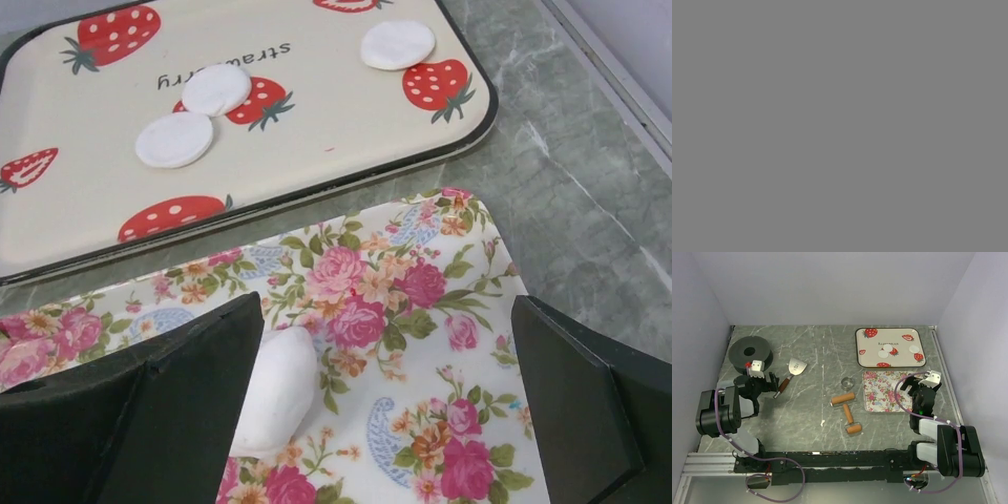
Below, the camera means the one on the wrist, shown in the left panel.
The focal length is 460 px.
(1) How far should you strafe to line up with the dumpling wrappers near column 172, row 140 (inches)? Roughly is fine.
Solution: Just about 6 in left.
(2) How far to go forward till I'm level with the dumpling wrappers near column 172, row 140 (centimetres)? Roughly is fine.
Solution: 18 cm forward.
